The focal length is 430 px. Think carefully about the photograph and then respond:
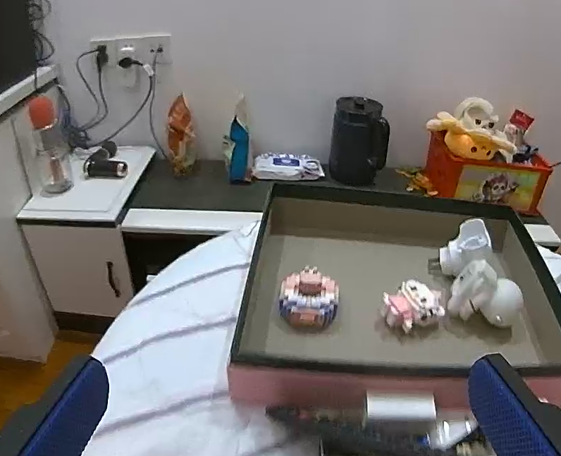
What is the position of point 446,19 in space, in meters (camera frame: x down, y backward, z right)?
(-0.593, -1.067, 0.468)

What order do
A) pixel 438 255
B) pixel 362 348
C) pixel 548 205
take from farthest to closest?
pixel 548 205 > pixel 438 255 > pixel 362 348

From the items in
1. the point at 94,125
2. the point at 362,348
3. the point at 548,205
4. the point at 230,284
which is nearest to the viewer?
the point at 362,348

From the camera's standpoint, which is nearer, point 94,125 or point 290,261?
point 290,261

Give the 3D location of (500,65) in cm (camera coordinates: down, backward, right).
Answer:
(-49.4, -112.9, 66.2)

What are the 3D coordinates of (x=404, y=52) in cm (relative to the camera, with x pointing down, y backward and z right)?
(-50.0, -113.2, 35.1)

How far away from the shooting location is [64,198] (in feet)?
3.454

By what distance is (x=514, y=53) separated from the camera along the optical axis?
3.621 ft

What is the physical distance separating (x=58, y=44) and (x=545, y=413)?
1.405 metres

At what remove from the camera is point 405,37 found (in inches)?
43.62

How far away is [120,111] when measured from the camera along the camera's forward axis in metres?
1.231

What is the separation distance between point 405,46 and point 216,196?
68.0 centimetres

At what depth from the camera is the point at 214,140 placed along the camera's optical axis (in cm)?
129.7

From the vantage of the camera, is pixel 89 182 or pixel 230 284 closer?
pixel 230 284

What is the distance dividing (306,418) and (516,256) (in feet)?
1.002

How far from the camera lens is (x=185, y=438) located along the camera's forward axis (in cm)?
28.1

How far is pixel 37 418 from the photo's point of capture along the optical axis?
0.244 ft

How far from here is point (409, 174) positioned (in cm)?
129.0

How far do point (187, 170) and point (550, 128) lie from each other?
1.190 m

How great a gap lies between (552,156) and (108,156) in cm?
145.1

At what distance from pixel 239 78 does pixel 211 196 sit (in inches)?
13.95

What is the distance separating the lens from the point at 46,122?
957 mm

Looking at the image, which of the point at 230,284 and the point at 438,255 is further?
the point at 438,255
